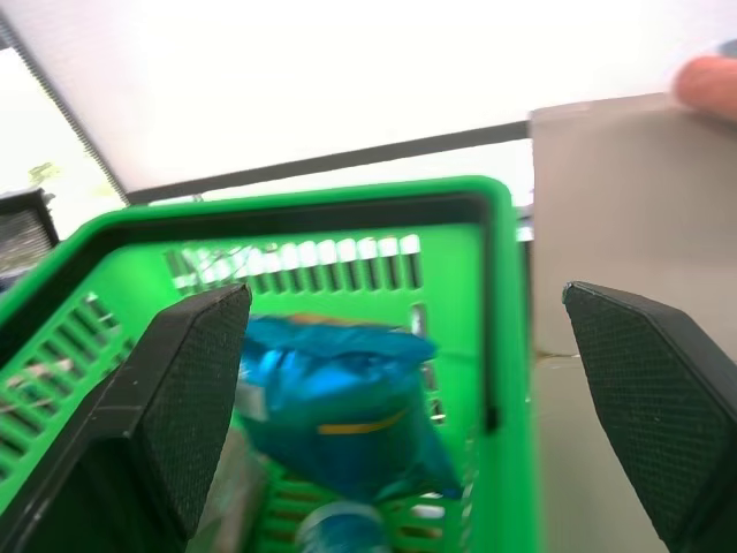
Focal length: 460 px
**Question:** Next: pixel (235, 485) or pixel (629, 338), which is closer to the camera?
**Answer:** Pixel (629, 338).

**Question:** Which is nearer in depth, pixel (638, 297) or pixel (251, 478)?
**Answer:** Pixel (638, 297).

**Question:** Say the depth of pixel (151, 380). Don't use digits.
**Answer:** Sixty-two millimetres.

**Question:** Distance of pixel (624, 315) from camera < 55 millimetres?
**Answer:** No.

**Question:** So how far away from us is pixel (151, 346) in this picture? Don't use digits.
**Answer:** Sixty-eight millimetres.

**Question:** Measure the straight-line distance from pixel (151, 346) to pixel (629, 338). Don't use digits.
**Answer:** Seventy-nine millimetres.

